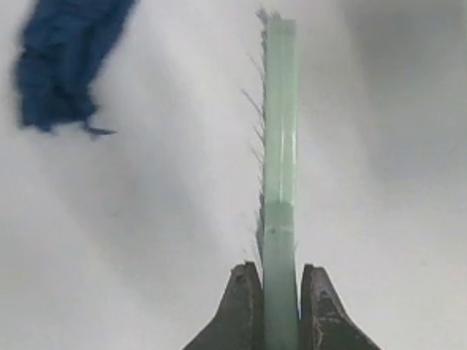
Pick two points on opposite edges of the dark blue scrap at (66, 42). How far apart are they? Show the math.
True size ≈ 5.4 cm
Opposite edges: (23, 34), (108, 51)
Size in the image = √((108 − 23)² + (51 − 34)²) = 87 px
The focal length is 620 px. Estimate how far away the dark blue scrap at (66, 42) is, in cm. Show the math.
Depth = focal length × true size / size in the image = 620 × 5.4 / 87 = 38.5 cm
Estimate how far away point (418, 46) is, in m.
0.400
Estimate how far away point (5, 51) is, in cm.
39.8
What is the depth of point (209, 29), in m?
0.398
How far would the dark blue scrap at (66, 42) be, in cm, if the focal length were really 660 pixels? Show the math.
Depth = focal length × true size / size in the image = 660 × 5.4 / 87 = 41.0 cm
